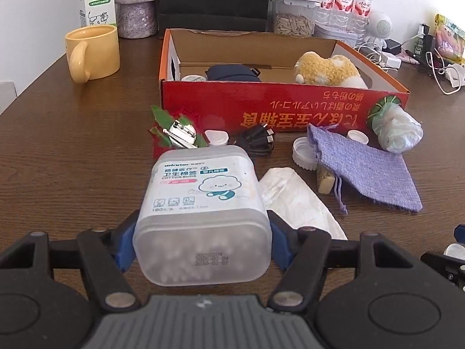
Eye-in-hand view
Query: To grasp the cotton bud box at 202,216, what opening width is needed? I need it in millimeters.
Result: The cotton bud box at 202,216: about 54 mm.
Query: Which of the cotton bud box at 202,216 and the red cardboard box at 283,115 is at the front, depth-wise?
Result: Going with the cotton bud box.
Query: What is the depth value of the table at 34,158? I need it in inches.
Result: 11.3 in from the camera.
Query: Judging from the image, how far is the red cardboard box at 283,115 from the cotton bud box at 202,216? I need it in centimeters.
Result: Close to 22.9 cm.
